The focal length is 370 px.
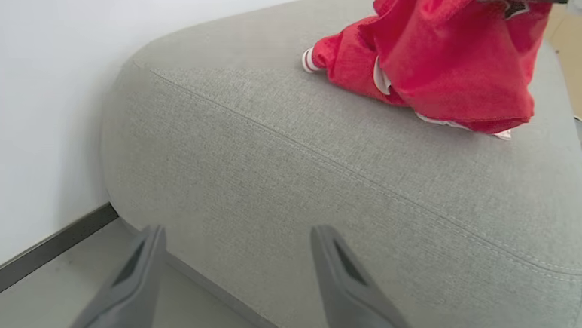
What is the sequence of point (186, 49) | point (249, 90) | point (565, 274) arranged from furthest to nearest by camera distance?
1. point (186, 49)
2. point (249, 90)
3. point (565, 274)

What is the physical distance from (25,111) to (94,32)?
4.86 inches

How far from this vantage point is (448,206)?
31.2 cm

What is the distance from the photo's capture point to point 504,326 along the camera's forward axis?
29.4cm

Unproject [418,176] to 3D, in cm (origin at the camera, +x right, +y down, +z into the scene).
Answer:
(10.8, 1.1, 32.5)

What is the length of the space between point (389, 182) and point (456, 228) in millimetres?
64

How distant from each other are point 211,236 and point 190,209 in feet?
0.12

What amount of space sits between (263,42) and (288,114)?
0.440 ft

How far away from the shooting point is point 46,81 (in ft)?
1.31

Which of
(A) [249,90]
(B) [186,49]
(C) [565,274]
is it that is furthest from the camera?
(B) [186,49]

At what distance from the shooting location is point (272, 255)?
0.36 metres

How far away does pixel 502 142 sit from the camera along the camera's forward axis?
14.68 inches

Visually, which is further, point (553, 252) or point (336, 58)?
point (336, 58)

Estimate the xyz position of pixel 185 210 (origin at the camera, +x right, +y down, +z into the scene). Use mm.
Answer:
(-118, 52, 394)

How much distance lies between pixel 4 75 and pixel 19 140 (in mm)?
80

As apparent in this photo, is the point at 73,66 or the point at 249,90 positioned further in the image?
the point at 73,66

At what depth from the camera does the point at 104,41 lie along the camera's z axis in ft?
1.46

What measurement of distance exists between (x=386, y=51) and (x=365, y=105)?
0.05 meters

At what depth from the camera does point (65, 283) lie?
483 millimetres

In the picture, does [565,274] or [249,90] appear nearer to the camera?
[565,274]

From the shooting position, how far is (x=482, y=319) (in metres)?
0.30

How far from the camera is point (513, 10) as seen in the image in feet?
1.01

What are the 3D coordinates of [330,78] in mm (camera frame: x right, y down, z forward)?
(38, -84, 383)
